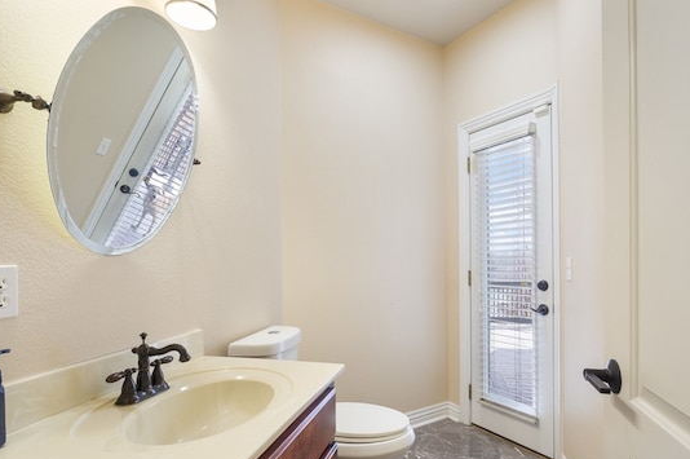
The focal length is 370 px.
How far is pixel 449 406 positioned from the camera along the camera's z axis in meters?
2.60

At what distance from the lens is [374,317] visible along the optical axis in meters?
2.37

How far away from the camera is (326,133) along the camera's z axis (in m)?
2.28

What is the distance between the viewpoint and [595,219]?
159cm

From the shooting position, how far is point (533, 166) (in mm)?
2175

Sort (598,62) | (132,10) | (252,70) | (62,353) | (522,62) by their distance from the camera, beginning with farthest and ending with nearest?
(522,62), (252,70), (598,62), (132,10), (62,353)

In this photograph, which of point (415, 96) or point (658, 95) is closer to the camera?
point (658, 95)

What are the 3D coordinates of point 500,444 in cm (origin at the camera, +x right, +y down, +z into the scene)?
(96, 132, 222)

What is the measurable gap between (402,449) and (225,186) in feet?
4.23

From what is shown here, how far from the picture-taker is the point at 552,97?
6.72ft

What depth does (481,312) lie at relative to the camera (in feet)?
8.04

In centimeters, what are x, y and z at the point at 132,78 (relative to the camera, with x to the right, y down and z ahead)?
(-63, -45, 115)

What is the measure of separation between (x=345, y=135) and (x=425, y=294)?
3.95 feet

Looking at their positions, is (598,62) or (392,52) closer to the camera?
(598,62)

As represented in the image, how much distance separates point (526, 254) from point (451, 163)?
85cm

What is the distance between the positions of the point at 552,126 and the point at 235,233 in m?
1.77

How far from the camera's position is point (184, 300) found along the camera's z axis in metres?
1.36

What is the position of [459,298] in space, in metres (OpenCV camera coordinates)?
(0.80, 0.48, 2.56)

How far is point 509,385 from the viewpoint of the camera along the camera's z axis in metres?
2.25

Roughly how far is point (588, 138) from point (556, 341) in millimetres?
1067

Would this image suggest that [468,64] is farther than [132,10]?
Yes

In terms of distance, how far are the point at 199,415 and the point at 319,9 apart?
2244 mm

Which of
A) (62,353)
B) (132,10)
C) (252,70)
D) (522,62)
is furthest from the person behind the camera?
(522,62)
